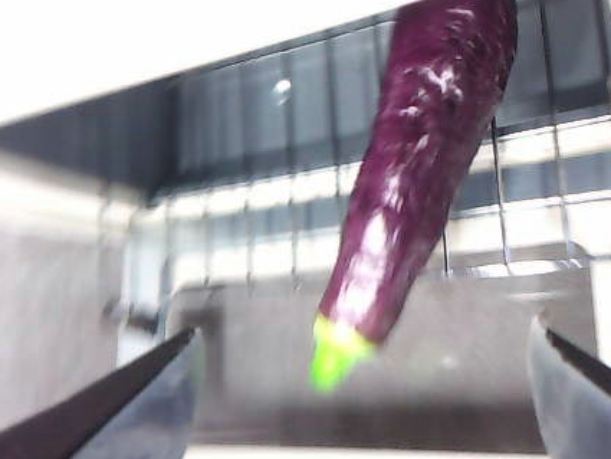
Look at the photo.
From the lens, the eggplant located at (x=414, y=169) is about 219 mm away.
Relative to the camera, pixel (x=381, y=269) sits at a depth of 227 mm.
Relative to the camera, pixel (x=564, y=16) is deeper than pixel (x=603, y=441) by 163 mm.
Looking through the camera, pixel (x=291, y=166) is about 339 mm away.
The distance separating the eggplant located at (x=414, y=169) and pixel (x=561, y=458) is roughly 124 mm.
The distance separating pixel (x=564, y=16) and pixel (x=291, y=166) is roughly 150 mm.
